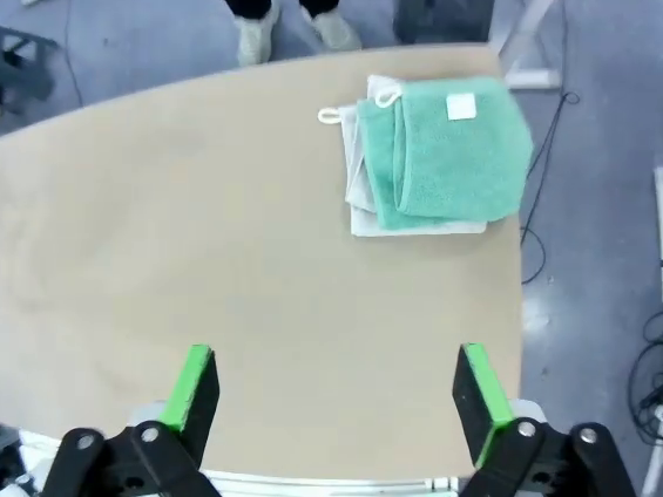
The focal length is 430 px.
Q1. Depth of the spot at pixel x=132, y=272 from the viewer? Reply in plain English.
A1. From the lens, the spot at pixel x=132, y=272 is about 23.4 inches away.

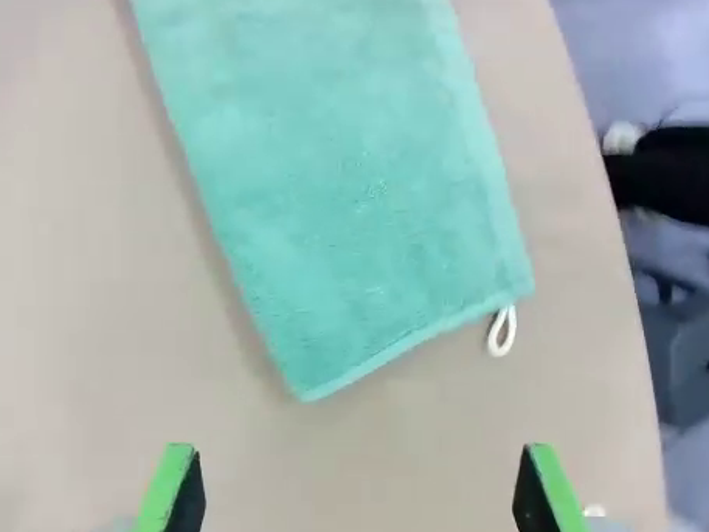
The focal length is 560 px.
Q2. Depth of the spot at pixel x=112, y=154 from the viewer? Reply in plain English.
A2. From the lens, the spot at pixel x=112, y=154 is about 11.3 inches away.

